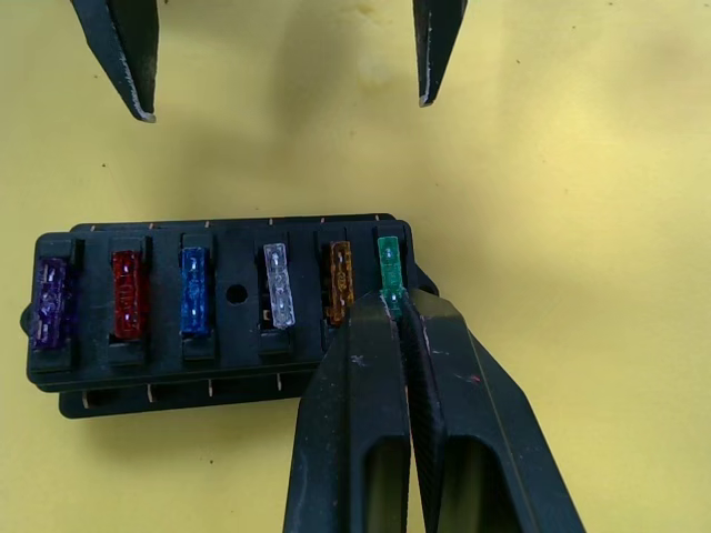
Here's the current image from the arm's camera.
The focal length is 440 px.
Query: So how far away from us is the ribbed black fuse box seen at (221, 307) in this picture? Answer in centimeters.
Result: Roughly 10.4 centimeters from the viewpoint.
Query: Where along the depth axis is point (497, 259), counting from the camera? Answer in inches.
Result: Point (497, 259) sits about 5.4 inches away.
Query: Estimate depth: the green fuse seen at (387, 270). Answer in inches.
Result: Looks like 4.2 inches.
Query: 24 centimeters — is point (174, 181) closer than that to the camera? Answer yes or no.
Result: yes
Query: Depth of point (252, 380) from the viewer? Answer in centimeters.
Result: About 11.0 centimeters from the camera.
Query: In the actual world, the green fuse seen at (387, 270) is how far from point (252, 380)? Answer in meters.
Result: ~0.045 meters
